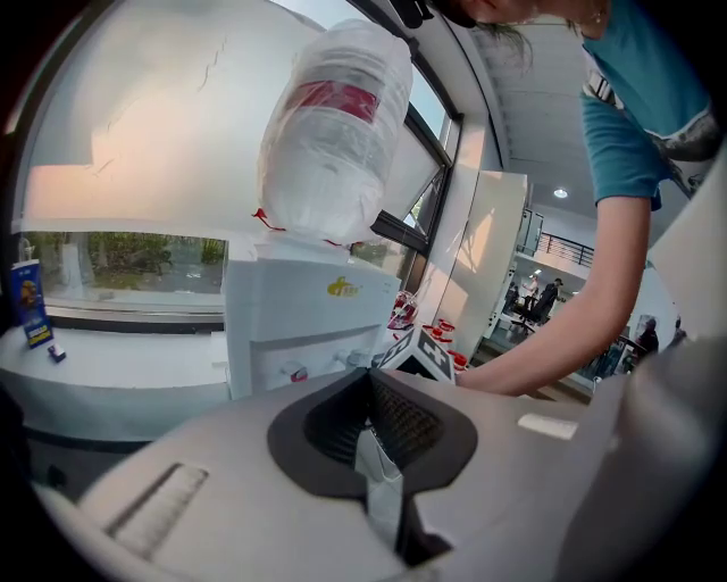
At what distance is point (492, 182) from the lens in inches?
43.30

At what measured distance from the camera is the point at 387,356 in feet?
0.61

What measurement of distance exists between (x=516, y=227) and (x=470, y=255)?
0.41 metres

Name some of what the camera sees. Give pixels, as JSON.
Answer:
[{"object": "wide window", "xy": [115, 256]}]

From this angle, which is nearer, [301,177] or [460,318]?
[301,177]

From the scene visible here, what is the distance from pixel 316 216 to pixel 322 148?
0.322ft

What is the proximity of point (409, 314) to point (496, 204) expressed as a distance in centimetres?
113.6

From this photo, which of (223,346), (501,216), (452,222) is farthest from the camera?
(452,222)

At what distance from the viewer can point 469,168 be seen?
1217 millimetres

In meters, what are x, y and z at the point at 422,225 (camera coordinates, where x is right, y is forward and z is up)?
(0.518, 1.500, 0.580)

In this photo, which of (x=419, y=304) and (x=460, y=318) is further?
(x=419, y=304)

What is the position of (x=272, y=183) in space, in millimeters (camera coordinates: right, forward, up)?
(-138, 211, 154)

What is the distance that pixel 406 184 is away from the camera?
116.8 centimetres

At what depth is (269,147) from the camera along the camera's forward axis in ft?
0.64

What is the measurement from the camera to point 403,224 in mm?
1151

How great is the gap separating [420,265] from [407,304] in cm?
51.9

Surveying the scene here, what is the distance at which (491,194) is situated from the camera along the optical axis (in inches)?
44.01

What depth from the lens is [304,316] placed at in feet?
0.70
